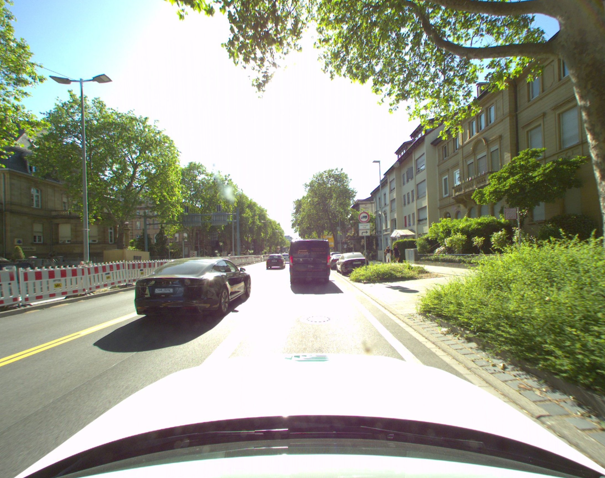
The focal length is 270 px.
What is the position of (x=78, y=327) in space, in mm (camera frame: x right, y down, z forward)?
(-4693, 1841, 5642)

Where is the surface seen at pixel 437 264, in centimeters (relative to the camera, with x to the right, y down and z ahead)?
(950, 183, 1897)

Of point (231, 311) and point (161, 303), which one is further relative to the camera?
point (231, 311)

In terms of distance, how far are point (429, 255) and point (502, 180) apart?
8.04 metres

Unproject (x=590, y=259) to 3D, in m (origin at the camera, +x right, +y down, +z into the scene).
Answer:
(4.37, 0.31, 4.07)

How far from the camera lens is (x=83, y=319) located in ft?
21.2

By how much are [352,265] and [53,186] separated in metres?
38.5

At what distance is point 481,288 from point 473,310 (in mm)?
1037

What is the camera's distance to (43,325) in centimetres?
600

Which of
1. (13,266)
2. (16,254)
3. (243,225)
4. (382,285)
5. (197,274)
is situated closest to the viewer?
(197,274)

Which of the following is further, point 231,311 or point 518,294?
point 231,311

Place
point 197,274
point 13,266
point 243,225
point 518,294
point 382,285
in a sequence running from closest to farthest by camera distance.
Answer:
1. point 518,294
2. point 197,274
3. point 382,285
4. point 13,266
5. point 243,225

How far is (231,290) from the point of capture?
10.0 meters

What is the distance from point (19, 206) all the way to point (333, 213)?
42.6 metres

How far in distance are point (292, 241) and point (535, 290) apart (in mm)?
9806

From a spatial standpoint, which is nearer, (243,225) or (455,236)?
(455,236)

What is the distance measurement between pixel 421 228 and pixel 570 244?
27332 millimetres

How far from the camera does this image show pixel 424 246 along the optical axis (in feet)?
72.4

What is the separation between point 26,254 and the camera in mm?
29936

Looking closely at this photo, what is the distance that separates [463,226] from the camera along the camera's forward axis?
60.0ft

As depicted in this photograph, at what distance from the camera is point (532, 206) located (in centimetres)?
1648

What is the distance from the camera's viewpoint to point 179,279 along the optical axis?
557 cm

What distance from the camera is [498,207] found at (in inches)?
744
